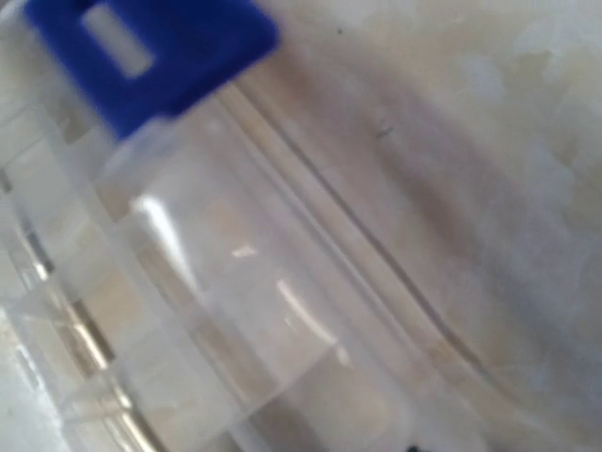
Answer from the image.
Operator: What's the 3D distance the point at (535, 184) to the point at (167, 145)? No need to be exact. Tell me briefly.
Robot: My estimate is 4 inches.
Operator: the depth at the point at (167, 145)? No need to be exact. Tell me briefly.
Robot: Depth: 5 inches.
Operator: Calculate the distance from the point at (372, 249) to the point at (200, 208). No need to be exact. Tell me briefly.
Robot: roughly 2 inches
